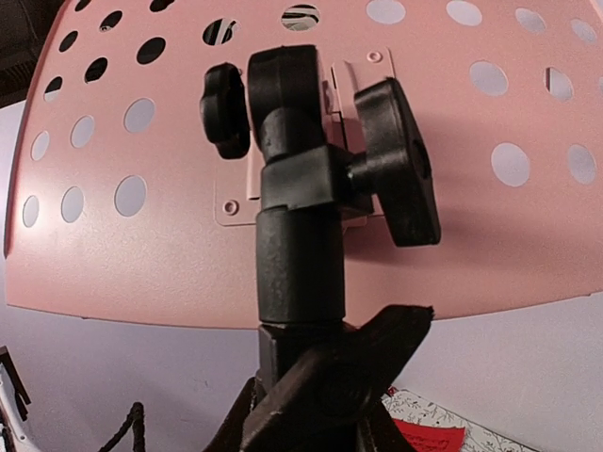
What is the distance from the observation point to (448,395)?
1.950 feet

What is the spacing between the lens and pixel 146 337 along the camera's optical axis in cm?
60.2

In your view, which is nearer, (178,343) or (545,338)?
(545,338)

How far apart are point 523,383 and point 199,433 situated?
693 mm

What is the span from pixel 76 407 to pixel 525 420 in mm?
919

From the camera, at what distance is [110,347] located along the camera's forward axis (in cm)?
56.9

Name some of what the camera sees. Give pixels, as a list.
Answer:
- desk (490, 235)

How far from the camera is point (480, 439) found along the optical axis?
18.60 inches

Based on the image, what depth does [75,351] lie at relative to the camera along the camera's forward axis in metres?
0.535

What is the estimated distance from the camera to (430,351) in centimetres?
63.5

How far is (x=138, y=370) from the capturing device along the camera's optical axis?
1.924 ft

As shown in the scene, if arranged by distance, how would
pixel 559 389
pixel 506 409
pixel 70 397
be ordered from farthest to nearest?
pixel 70 397 > pixel 506 409 > pixel 559 389

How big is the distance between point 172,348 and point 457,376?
0.608m

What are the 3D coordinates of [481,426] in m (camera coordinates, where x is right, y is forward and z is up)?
(0.374, 0.506, -0.421)

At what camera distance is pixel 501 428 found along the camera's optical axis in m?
0.459

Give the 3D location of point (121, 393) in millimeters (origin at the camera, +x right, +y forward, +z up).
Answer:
(-401, 564, -373)

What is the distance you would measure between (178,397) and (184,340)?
142 millimetres

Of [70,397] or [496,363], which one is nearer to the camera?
[496,363]
